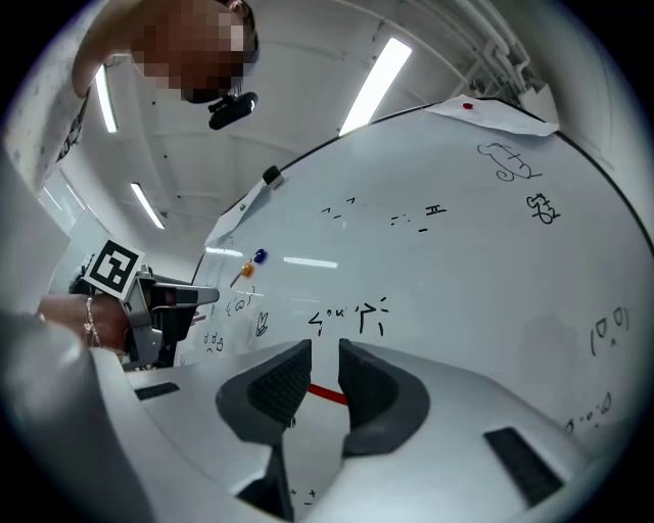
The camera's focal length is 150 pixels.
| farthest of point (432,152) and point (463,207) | Point (432,152) |
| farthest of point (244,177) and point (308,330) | Point (244,177) |
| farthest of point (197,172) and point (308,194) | Point (197,172) |
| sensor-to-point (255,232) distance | 14.2 inches |
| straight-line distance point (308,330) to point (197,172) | 147.2 inches |
